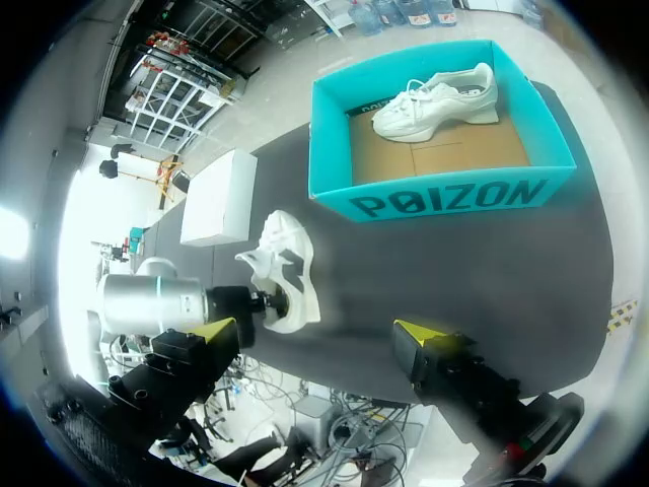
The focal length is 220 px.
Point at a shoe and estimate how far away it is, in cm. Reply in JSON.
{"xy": [282, 258], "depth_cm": 44.9}
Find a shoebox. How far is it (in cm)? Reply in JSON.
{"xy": [494, 177], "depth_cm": 18.0}
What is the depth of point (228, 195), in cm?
58.5
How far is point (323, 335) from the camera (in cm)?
45.0
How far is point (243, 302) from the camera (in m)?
0.345
